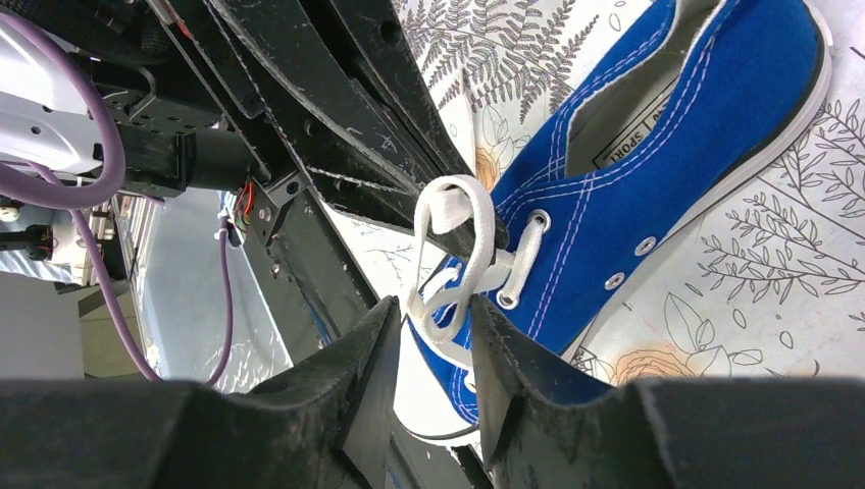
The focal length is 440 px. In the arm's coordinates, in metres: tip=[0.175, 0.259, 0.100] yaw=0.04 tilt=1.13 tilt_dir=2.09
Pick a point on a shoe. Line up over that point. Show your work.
Shoe: at (698, 99)
Spot straight below the gripper: (448, 302)
Gap right in the image ≈ 0.073 m
Gap up in the image ≈ 0.059 m
Image right, in the arm's axes = (cos(yaw), sin(yaw)) = (cos(0.04), sin(0.04)) = (0.999, 0.040)
Image up, in the arm's axes = (-sin(yaw), cos(yaw)) = (-0.040, 0.999)
Move = gap right × image right + gap up × image up = 0.073 × (0.999, 0.040) + 0.059 × (-0.040, 0.999) = (0.071, 0.062) m
Goal = tip + move = (0.175, 0.259) + (0.071, 0.062) = (0.246, 0.321) m
Distance to move = √(0.071² + 0.062²) = 0.094 m
Lined up before the move (within 0.02 m)? 0.094 ≥ 0.02, so no
